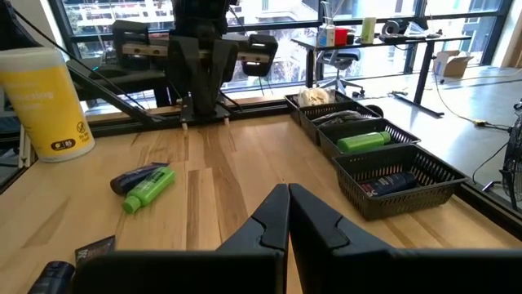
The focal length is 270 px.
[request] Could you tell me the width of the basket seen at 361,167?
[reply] 160 millimeters
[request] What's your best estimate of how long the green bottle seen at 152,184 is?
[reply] 97 millimeters
